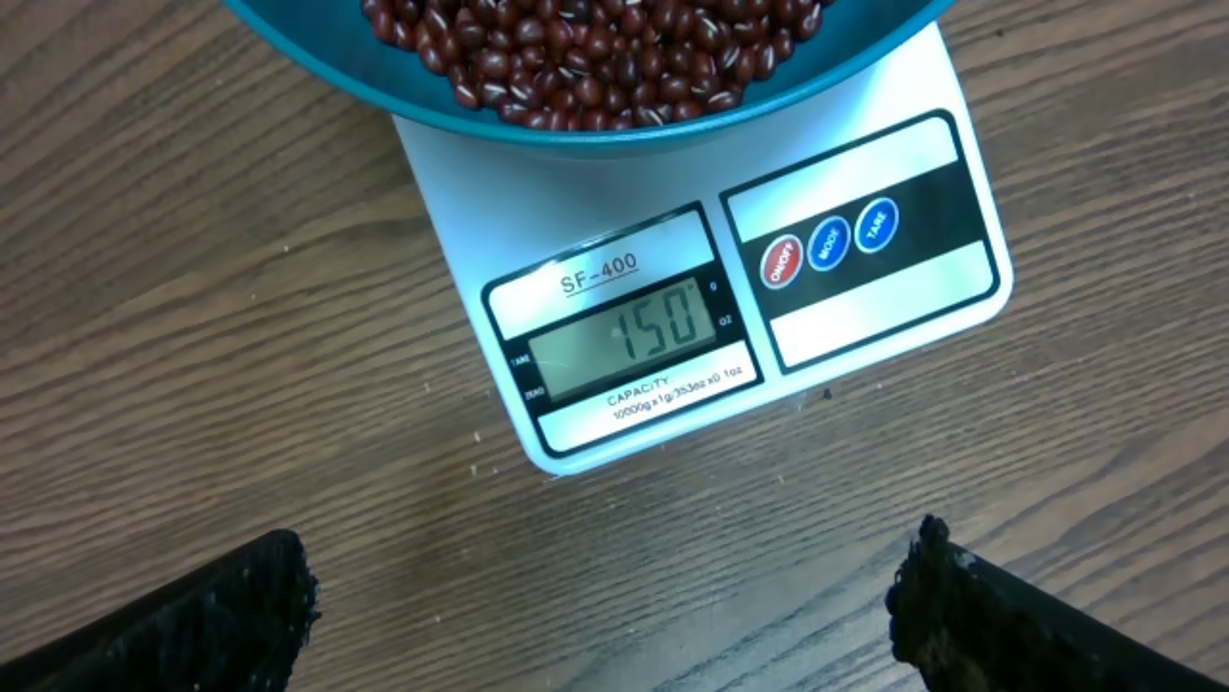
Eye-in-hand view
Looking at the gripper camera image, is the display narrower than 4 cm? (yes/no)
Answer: yes
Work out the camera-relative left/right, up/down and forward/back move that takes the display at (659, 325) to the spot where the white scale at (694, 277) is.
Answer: 1.0 cm to the right, 1.4 cm up and 0.2 cm back
